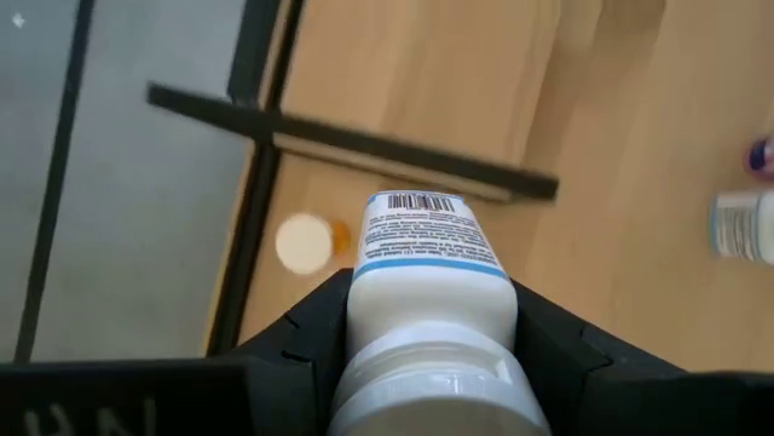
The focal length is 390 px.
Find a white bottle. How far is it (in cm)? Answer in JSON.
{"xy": [433, 382], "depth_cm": 6.2}
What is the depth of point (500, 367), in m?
0.067
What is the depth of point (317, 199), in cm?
36.3
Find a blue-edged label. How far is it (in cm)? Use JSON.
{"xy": [420, 231], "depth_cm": 10.1}
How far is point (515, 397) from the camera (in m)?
0.060
